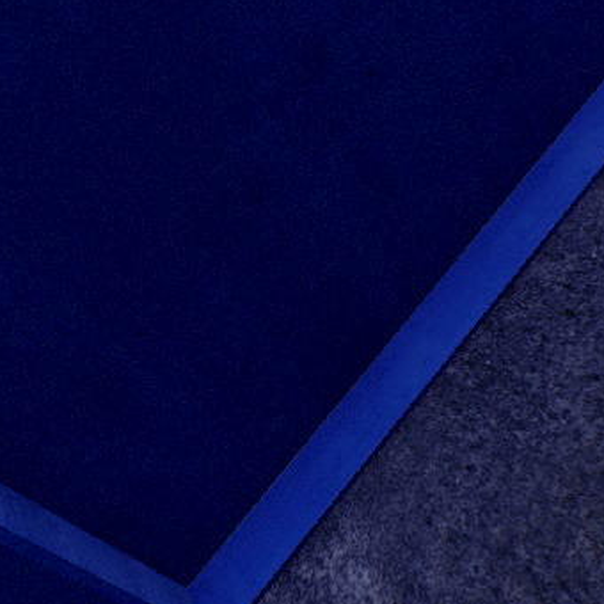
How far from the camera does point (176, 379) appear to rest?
129 inches

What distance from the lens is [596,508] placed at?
273 centimetres

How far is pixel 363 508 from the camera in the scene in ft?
11.1

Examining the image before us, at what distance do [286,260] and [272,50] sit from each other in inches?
45.9

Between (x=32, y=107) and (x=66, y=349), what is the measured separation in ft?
3.91

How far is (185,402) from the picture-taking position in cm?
334

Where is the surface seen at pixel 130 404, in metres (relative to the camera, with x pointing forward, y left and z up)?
(3.15, 0.99, -0.59)

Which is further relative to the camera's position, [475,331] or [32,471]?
[475,331]

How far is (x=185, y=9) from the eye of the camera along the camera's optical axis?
113 inches

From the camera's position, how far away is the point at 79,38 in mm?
2619

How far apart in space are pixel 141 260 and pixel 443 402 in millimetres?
2021

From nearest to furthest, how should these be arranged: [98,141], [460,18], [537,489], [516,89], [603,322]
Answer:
[98,141]
[537,489]
[603,322]
[460,18]
[516,89]

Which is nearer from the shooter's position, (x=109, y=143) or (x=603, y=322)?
(x=109, y=143)

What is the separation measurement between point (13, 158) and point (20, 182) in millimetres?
107

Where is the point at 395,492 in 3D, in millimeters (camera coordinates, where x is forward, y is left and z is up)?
(3356, -531, -1129)

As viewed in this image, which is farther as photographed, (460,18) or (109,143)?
(460,18)

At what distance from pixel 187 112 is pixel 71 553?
7.77 feet

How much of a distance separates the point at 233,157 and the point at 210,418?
1.56 meters

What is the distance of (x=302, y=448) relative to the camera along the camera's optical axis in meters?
3.93

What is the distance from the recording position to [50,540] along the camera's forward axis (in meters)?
2.70

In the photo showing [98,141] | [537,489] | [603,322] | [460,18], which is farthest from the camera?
[460,18]

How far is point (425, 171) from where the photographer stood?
397 cm

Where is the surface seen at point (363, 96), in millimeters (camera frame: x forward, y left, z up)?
(3563, -347, 1226)
